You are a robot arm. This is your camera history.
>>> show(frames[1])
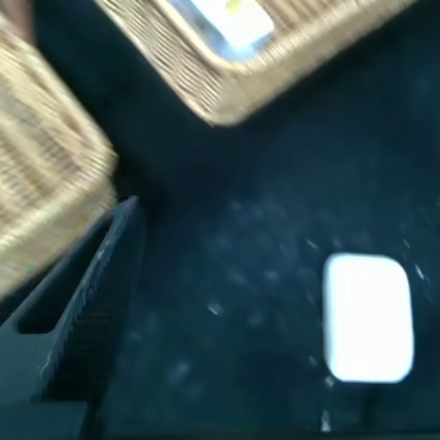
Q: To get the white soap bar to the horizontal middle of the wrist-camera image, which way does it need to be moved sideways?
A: left
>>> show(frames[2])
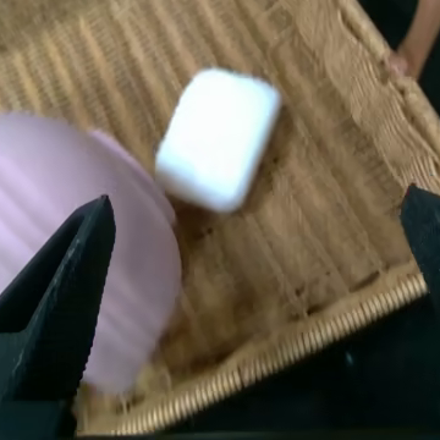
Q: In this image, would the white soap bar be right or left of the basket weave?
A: left
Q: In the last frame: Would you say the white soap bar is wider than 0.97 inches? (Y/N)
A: Y
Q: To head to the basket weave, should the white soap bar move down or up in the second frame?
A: down
